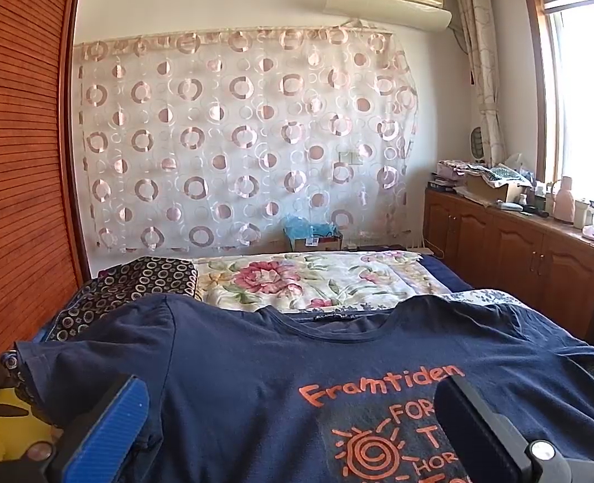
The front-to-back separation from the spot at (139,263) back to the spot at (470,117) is 6 feet.
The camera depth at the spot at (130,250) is 7 feet.
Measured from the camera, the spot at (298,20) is 6 feet away.
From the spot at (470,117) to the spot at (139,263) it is 8 feet.
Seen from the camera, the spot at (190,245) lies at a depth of 7 feet.
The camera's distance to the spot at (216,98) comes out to 6 feet.
